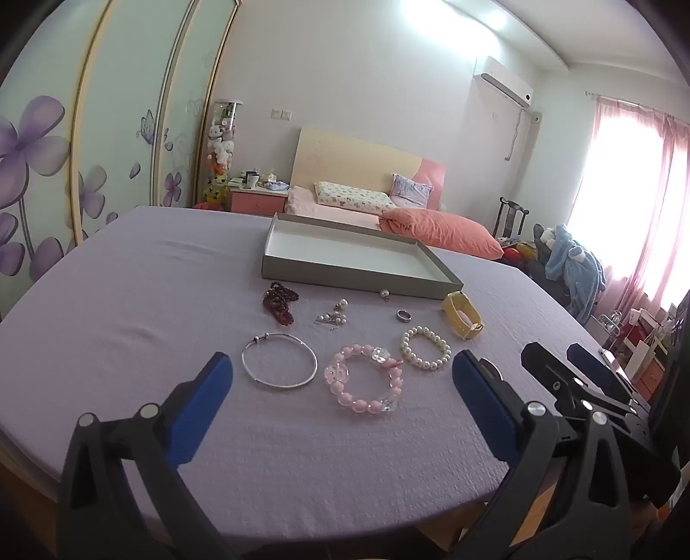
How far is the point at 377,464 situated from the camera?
0.167 m

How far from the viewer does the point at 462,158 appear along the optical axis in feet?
8.040

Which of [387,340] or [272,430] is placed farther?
[387,340]

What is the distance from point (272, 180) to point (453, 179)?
186.8 cm

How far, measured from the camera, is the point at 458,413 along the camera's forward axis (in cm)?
22.6

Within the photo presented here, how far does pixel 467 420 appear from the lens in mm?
218

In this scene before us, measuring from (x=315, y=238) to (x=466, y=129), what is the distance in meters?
2.718

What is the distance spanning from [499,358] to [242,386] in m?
0.332

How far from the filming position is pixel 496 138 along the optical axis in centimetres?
238.3

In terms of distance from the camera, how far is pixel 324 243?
515 mm

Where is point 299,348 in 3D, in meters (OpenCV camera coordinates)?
(-0.047, 0.069, 0.264)

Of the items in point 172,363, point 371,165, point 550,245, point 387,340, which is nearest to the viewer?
point 172,363

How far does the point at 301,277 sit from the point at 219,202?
6.729ft

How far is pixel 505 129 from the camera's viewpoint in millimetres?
2329

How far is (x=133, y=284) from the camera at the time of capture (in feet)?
0.875

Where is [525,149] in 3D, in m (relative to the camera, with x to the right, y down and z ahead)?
(2.300, -1.668, 2.461)

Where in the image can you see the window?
(625,181)
